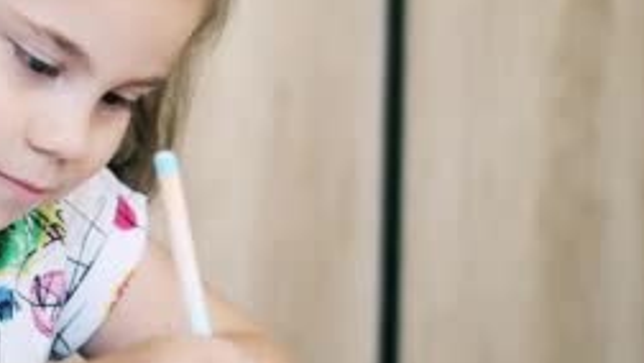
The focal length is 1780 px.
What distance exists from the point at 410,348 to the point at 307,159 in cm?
32

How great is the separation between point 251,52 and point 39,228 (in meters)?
1.14

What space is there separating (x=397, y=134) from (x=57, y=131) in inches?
60.0

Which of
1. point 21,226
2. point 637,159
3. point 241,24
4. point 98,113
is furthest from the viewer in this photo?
point 637,159

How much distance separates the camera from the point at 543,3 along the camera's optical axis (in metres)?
2.58

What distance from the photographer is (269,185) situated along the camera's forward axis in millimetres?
2305

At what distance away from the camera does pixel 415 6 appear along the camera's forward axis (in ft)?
8.03

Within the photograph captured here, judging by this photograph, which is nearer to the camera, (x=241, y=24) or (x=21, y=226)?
(x=21, y=226)

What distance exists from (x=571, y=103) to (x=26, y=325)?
1.57 m

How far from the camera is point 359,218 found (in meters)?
2.40

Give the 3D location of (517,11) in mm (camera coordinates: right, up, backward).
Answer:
(277, 241, -2548)

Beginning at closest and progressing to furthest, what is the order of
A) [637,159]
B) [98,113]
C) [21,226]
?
[98,113], [21,226], [637,159]

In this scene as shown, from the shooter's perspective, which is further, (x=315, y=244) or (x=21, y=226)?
(x=315, y=244)

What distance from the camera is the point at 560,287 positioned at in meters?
2.60

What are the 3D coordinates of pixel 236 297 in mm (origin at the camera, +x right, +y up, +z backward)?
(-109, -148, -2266)

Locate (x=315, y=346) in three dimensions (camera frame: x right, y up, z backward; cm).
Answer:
(-1, -22, -235)

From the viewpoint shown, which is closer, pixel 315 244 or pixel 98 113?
pixel 98 113

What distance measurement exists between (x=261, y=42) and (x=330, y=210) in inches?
9.7

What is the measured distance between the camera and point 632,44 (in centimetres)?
267

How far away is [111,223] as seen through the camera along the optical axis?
1210mm

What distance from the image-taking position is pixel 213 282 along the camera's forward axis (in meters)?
2.25

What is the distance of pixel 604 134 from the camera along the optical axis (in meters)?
2.64

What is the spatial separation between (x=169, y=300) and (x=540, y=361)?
1431 millimetres
